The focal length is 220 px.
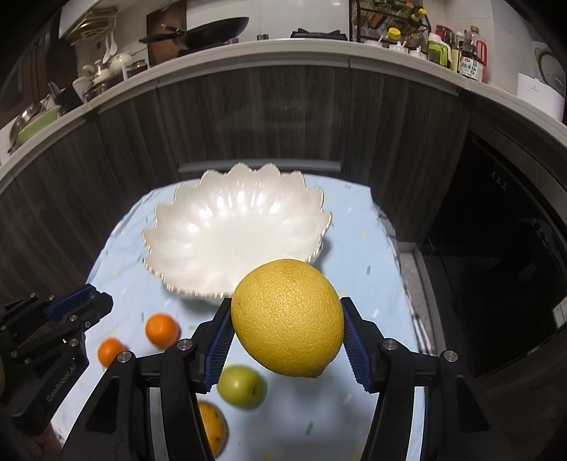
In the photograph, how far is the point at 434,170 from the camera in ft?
1.929

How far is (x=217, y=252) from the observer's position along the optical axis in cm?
33.2

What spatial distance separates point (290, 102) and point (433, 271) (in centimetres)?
75.8

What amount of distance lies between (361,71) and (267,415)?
0.713 m

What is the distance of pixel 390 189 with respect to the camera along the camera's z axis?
0.681 m

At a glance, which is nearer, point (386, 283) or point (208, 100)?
point (386, 283)

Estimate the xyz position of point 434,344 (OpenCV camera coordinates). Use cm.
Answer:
(54.6, 36.7, 61.2)

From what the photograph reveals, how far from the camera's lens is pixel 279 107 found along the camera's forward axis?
1.745 ft

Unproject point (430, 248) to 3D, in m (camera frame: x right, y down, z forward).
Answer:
(0.562, 0.015, 0.726)

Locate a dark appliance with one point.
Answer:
(513, 248)

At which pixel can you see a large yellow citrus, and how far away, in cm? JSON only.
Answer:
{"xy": [287, 331], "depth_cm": 8.1}

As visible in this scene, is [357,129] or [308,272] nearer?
[308,272]

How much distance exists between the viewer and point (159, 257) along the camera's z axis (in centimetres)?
27.9

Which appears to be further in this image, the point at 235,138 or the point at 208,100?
the point at 235,138

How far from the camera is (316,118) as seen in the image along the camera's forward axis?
0.545 metres

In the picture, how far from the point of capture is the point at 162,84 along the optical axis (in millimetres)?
465

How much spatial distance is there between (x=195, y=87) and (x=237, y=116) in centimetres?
16.8

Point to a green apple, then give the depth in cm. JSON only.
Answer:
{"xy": [241, 386], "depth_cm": 16.9}

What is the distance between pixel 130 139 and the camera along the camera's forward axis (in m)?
0.607

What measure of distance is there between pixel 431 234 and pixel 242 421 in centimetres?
84.8
